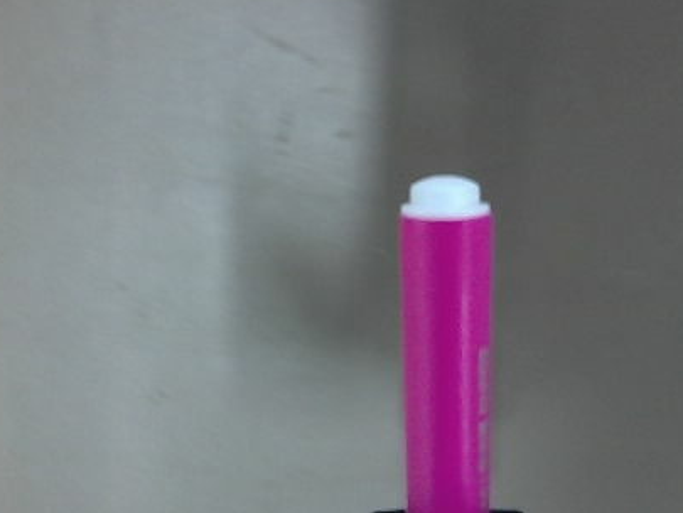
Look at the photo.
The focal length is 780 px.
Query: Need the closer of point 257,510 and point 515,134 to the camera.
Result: point 515,134
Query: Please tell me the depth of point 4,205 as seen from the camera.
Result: 223 mm
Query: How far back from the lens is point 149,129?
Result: 216 mm
